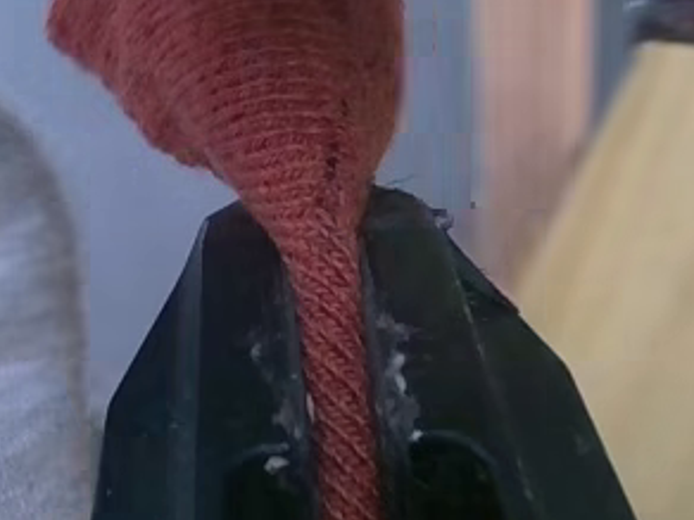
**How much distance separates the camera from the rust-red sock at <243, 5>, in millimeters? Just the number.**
79

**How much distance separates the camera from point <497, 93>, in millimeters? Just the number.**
518

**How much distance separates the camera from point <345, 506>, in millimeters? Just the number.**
67

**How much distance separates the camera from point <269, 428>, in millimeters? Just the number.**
64

